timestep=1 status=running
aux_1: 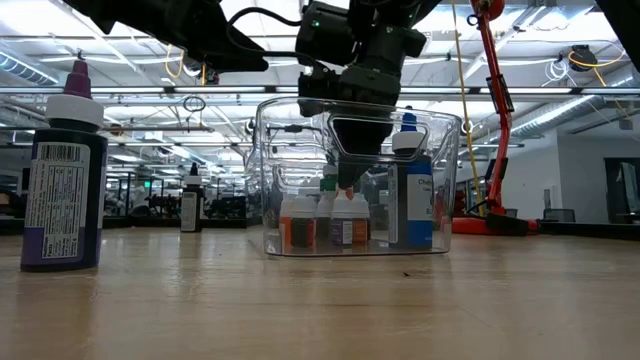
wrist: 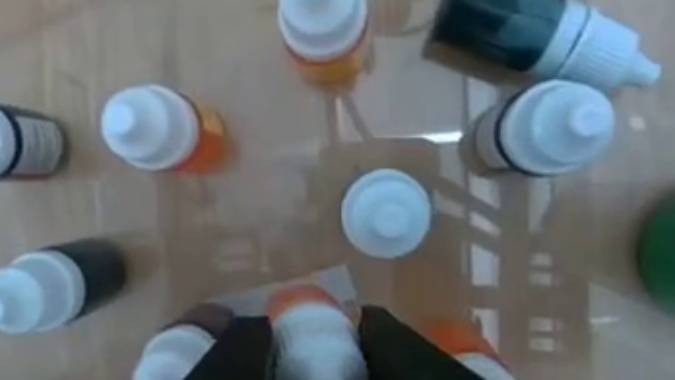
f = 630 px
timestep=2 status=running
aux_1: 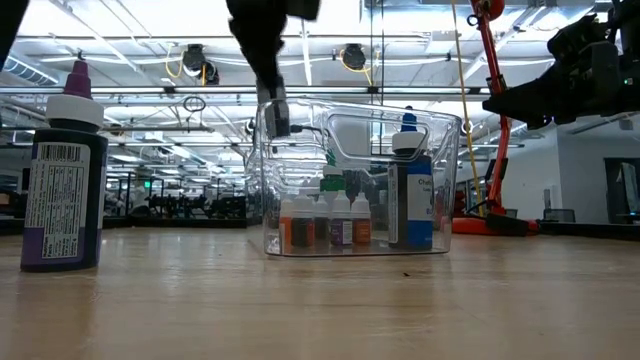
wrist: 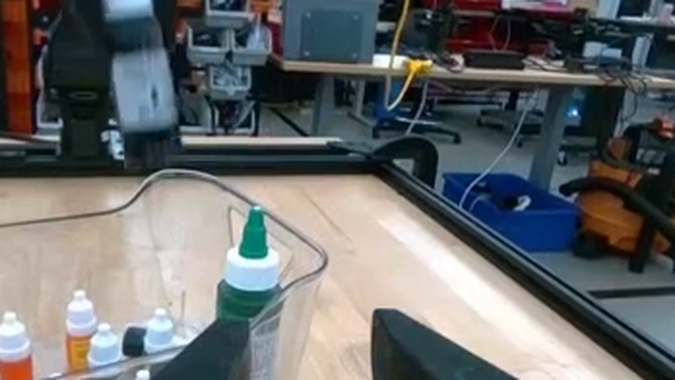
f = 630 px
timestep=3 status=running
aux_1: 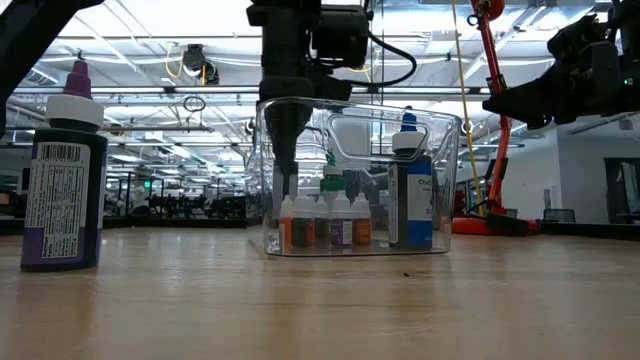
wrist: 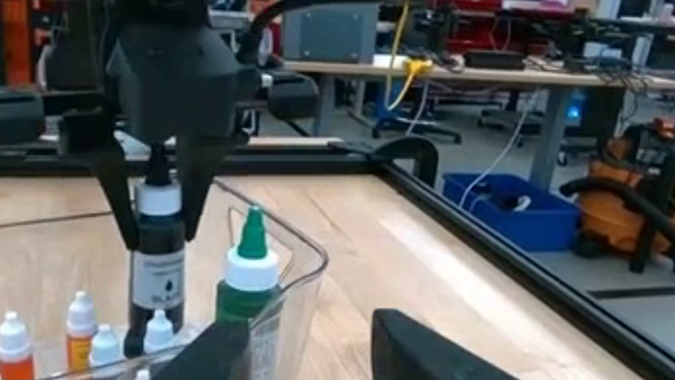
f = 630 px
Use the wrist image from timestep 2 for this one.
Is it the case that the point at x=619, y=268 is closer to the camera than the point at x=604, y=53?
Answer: yes
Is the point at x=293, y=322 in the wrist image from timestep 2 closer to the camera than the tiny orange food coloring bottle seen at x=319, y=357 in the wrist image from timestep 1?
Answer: no
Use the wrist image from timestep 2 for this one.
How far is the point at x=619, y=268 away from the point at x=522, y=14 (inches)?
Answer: 68.0
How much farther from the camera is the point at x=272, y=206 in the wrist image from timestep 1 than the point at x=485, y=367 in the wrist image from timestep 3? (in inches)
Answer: 3.1
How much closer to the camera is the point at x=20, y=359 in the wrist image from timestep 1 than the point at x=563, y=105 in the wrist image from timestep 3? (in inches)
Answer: 109.4
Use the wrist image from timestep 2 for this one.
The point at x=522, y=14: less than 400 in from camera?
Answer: yes
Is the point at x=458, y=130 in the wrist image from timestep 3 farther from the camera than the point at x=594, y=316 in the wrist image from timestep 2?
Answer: yes
